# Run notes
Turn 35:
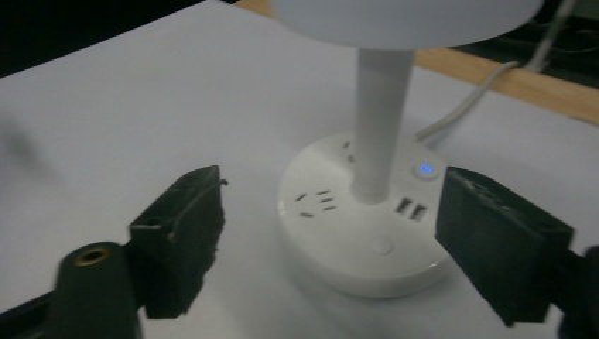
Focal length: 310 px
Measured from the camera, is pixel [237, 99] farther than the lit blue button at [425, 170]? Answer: Yep.
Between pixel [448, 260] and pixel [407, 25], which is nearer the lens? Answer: Pixel [407, 25].
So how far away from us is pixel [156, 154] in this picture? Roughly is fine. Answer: 0.27m.
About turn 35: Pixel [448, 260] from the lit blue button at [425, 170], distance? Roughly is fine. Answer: 0.06m.
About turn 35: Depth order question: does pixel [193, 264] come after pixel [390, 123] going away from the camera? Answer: Nope.
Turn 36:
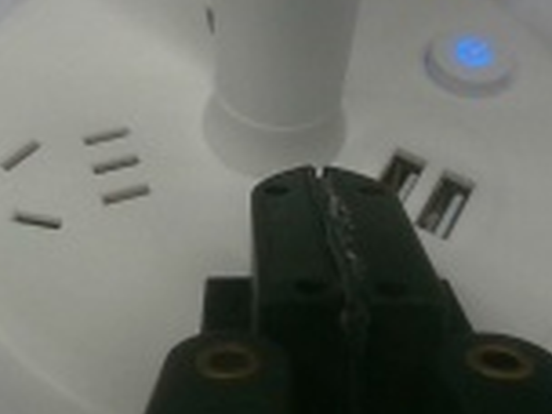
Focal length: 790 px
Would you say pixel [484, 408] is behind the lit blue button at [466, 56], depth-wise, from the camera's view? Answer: Nope.
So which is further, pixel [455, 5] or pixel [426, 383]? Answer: Pixel [455, 5].
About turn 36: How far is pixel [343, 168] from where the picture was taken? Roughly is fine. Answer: 0.13m.
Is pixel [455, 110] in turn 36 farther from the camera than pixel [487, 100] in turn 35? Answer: Nope.
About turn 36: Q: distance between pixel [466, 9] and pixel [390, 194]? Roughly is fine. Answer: 0.06m.
